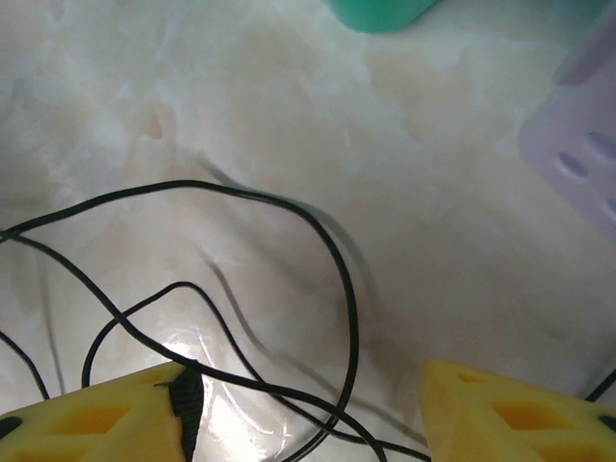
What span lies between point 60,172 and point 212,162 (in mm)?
63

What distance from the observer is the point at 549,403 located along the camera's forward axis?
68 mm

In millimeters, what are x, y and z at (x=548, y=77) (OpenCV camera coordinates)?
(71, -47, 111)

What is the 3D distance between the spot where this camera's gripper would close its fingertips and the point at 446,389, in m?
0.032

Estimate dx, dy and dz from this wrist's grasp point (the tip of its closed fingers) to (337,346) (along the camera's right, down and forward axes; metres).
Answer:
(0.008, -0.001, 0.024)

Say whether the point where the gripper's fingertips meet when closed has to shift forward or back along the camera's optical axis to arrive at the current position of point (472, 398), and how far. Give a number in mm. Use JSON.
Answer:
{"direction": "back", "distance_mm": 23}

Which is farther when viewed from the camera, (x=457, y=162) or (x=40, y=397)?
(x=40, y=397)

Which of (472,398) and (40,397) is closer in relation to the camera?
(472,398)

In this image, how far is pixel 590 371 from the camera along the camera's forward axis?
10.3 cm

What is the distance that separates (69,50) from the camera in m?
0.146

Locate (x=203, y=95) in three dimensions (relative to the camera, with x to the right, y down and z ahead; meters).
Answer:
(-0.037, -0.049, 0.133)

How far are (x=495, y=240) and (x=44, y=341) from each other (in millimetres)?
159

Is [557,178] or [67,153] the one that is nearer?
[557,178]

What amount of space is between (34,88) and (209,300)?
0.112m

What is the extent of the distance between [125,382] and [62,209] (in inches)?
3.66

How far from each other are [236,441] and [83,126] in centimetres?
12.6

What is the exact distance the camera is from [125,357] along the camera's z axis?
13.1cm

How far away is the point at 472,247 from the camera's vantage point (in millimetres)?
112

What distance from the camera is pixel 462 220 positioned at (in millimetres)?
113

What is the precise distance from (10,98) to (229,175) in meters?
0.101

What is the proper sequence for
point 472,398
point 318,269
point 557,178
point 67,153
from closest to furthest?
1. point 472,398
2. point 557,178
3. point 318,269
4. point 67,153

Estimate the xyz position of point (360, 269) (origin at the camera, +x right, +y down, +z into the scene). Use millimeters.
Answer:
(16, 11, 118)

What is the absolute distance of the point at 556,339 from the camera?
0.346 feet

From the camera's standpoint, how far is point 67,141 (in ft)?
0.469

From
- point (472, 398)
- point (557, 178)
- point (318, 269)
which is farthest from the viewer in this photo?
point (318, 269)

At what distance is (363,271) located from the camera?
117 mm

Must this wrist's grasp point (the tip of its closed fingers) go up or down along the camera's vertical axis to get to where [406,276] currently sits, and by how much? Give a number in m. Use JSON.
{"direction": "up", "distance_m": 0.023}
